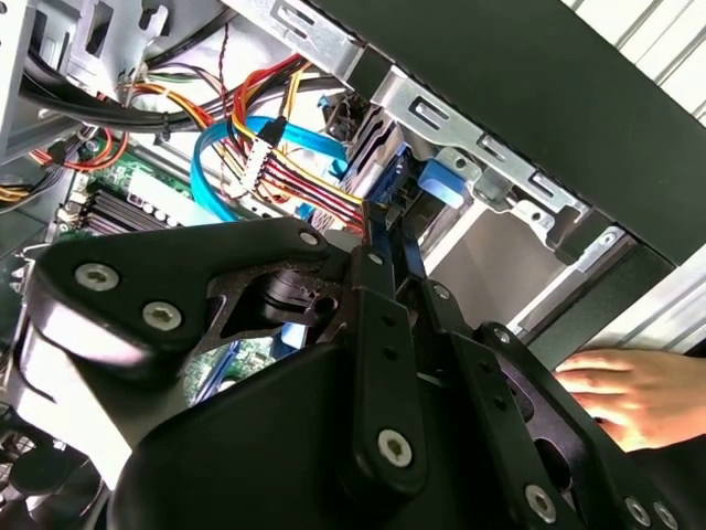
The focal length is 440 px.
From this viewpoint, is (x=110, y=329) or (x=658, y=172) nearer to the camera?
(x=110, y=329)

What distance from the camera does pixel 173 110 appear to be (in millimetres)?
265

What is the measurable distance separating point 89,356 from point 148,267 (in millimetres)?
18

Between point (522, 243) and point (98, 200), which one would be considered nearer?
point (522, 243)

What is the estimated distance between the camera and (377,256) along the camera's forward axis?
0.394 ft

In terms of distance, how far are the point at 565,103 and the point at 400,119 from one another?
0.047 meters

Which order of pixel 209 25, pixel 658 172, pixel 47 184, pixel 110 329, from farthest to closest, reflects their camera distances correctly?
pixel 47 184 > pixel 209 25 > pixel 658 172 > pixel 110 329

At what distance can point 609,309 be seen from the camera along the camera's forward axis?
6.34 inches

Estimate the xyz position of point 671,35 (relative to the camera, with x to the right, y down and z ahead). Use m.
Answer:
(0.201, -0.143, 0.272)

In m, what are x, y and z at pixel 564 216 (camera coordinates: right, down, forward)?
(0.076, -0.016, 0.154)

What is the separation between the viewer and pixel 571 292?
0.163 m

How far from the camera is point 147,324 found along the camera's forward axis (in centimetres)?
6.8

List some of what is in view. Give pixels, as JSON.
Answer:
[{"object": "bundled power wires", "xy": [289, 166]}]

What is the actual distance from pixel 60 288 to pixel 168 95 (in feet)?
0.651

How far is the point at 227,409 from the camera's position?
0.066m

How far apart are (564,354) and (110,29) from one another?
0.262 meters

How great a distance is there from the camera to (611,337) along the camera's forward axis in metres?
0.393

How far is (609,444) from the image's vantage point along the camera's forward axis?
0.094 meters
